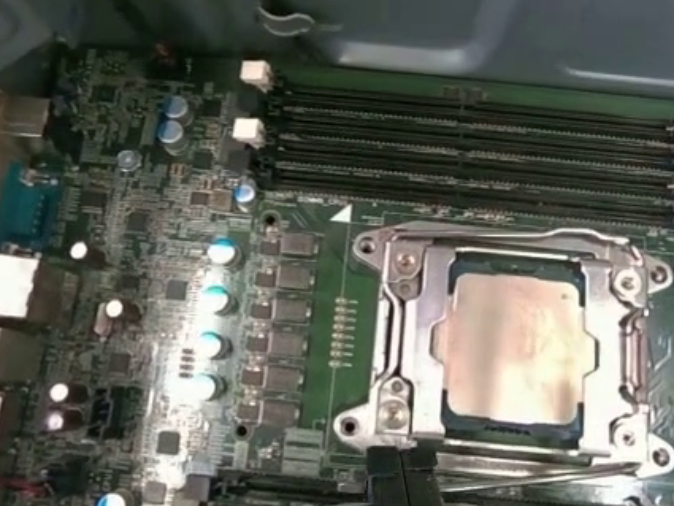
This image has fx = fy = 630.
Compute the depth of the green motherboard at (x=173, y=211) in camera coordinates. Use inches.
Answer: 8.2
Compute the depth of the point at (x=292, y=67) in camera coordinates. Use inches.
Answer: 8.5
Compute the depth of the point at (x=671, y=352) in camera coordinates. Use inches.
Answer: 7.6
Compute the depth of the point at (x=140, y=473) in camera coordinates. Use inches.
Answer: 7.5
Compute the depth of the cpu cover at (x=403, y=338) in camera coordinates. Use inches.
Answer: 7.5
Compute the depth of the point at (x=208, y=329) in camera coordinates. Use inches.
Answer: 7.8
